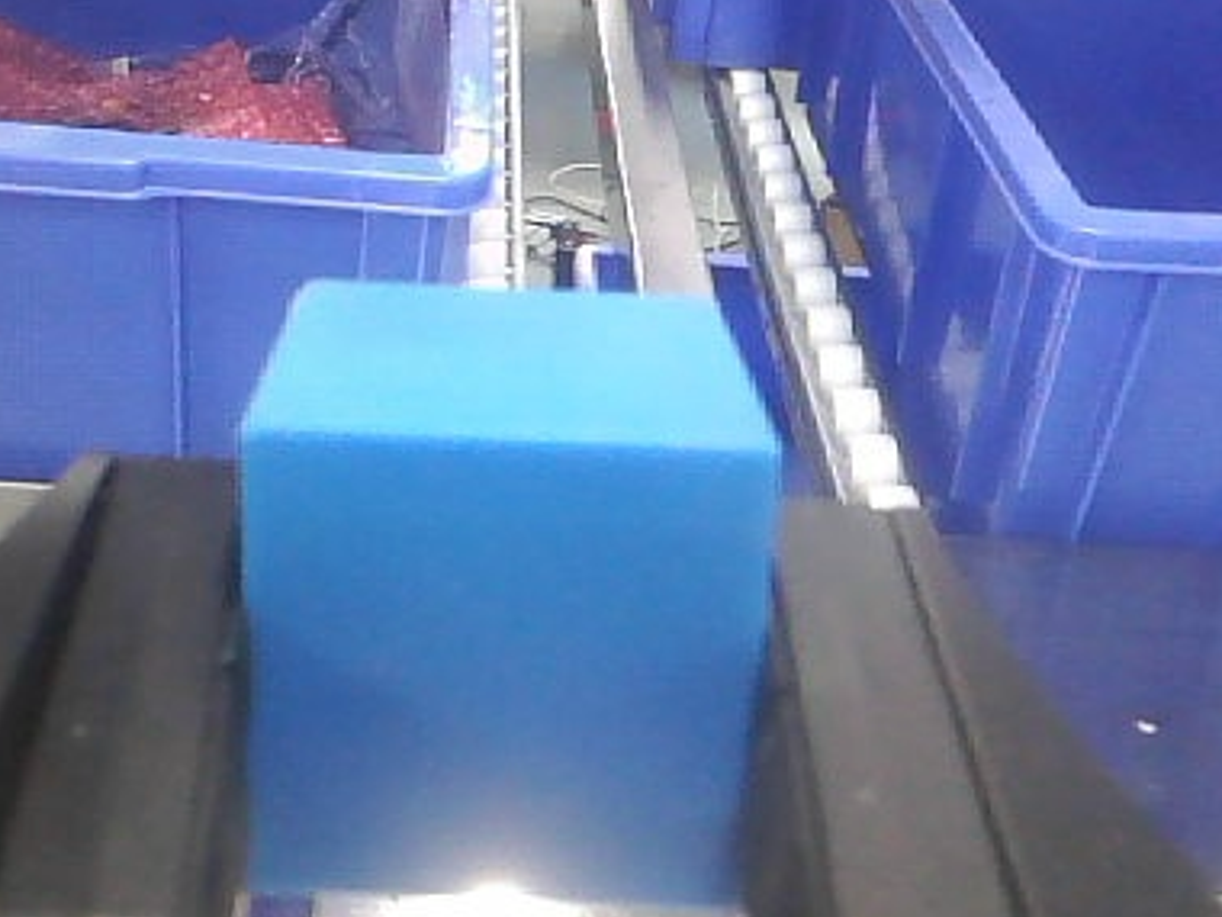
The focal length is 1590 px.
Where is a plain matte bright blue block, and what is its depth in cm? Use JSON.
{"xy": [506, 619], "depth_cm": 10.1}
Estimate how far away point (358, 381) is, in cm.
10.0
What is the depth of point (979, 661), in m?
0.10
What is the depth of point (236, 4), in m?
0.98
